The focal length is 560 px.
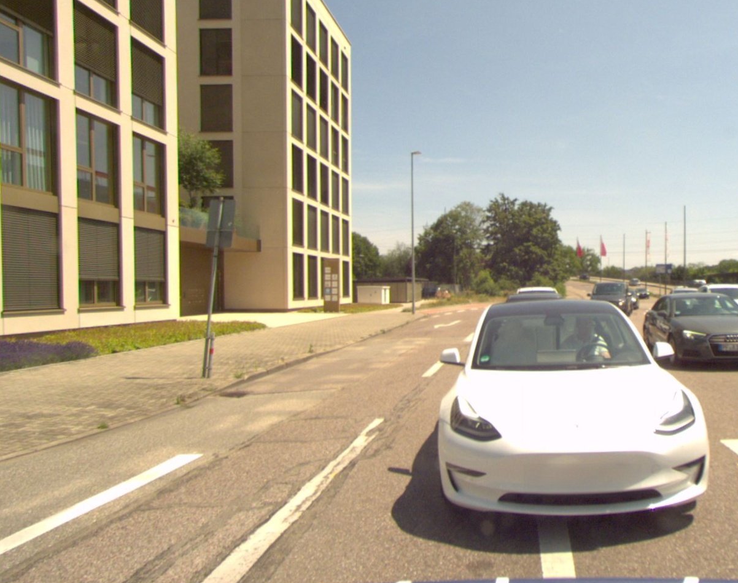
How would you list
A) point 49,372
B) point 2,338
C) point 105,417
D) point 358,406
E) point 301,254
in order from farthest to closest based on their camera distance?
point 301,254 > point 2,338 > point 49,372 > point 105,417 > point 358,406

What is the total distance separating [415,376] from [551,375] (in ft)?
22.0

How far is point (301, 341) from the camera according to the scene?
19.9 m

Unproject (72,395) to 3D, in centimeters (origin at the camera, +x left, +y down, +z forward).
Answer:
(480, 181, 1112)

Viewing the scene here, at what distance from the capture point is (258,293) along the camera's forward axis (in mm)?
37944

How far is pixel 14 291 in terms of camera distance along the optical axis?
18.8 metres

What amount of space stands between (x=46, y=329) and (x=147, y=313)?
4677 mm

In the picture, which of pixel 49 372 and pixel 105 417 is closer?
pixel 105 417

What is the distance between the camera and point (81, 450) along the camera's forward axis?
7.80m

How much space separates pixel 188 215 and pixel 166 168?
691cm

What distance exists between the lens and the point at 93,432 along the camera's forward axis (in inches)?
339

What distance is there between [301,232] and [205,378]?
28961 mm

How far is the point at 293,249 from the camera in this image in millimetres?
37932

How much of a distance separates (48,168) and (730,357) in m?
20.2

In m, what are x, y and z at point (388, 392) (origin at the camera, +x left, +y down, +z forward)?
(-0.48, 1.73, 9.76)

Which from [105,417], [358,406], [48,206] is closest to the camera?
[358,406]

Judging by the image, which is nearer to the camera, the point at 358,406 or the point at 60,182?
the point at 358,406

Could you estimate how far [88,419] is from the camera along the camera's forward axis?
30.6 ft

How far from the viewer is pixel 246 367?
13871mm

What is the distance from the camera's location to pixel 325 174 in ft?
147

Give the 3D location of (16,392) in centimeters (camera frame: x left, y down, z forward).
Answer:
(581, 177, 1154)

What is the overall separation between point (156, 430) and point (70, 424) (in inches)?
50.7

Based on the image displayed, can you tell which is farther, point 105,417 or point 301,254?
point 301,254
